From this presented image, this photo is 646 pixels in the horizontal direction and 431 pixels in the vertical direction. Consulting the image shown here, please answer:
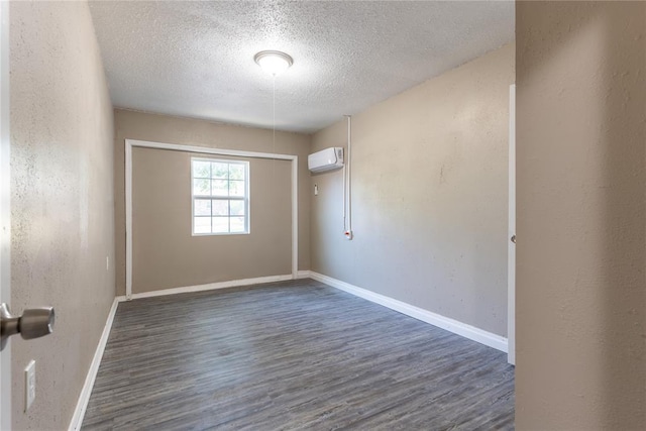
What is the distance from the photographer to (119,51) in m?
2.62

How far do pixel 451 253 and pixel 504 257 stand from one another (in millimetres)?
502

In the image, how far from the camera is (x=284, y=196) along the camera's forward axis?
525cm

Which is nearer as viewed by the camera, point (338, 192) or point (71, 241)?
point (71, 241)

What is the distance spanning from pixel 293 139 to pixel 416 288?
10.2 ft

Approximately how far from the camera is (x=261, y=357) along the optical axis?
2.46m

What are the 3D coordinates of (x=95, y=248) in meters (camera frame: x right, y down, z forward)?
(-1.65, 0.24, 2.35)

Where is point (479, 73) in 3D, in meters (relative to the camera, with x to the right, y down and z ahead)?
(1.32, -1.20, 2.73)

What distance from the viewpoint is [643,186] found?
2.09 feet

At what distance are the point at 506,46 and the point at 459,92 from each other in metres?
0.48

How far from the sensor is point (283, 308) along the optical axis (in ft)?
12.2

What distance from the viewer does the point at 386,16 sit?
2.17 m

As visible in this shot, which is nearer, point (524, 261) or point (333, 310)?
point (524, 261)

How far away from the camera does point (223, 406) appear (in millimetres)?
1848

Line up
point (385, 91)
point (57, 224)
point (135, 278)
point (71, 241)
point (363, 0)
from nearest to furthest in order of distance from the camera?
point (57, 224) < point (71, 241) < point (363, 0) < point (385, 91) < point (135, 278)

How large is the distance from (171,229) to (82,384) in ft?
9.17

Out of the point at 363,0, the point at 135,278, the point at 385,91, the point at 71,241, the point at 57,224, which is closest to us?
the point at 57,224

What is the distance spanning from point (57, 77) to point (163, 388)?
5.86ft

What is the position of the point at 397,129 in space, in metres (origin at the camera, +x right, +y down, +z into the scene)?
(0.82, -0.95, 3.60)

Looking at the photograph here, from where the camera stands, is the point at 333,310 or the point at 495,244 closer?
the point at 495,244

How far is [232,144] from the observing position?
479cm

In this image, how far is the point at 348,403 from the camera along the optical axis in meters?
1.88

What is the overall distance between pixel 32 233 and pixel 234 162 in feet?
12.9
